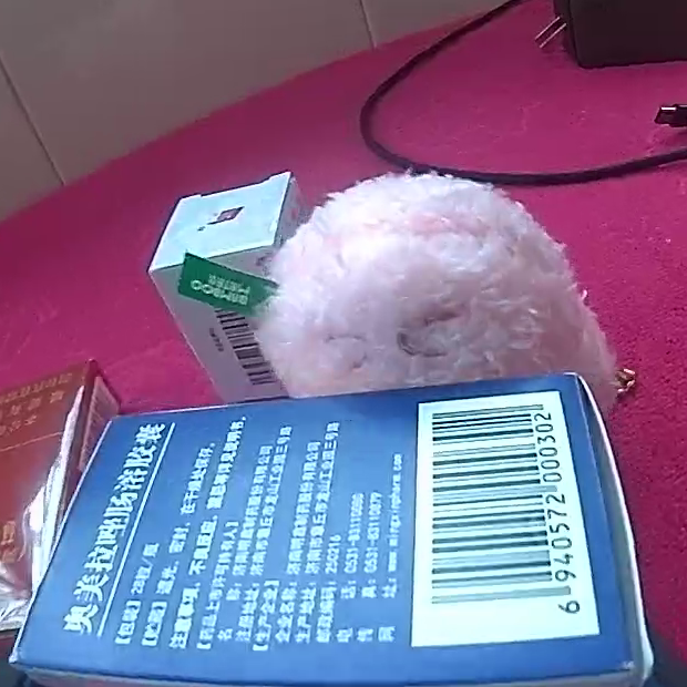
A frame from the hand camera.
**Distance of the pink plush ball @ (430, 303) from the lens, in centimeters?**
10.5 cm

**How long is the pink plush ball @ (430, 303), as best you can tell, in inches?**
2.2 in

